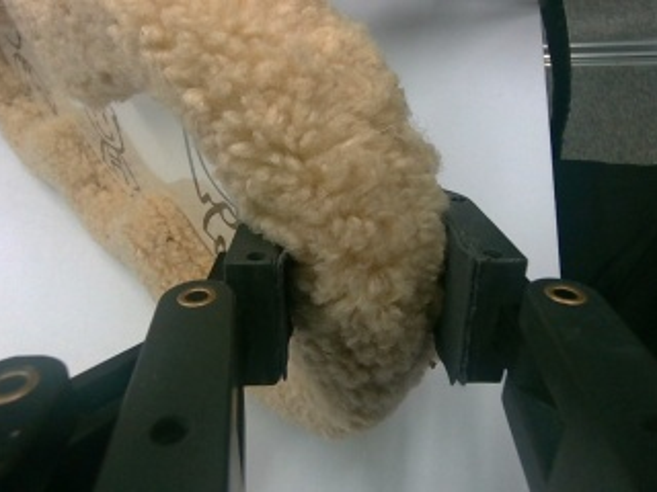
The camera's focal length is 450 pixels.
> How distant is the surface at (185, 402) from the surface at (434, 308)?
The distance is about 5.9 centimetres.
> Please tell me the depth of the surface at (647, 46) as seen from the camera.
95.6 centimetres, roughly.
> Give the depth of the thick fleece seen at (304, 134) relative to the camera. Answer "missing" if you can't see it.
The thick fleece seen at (304, 134) sits about 8.6 centimetres away.
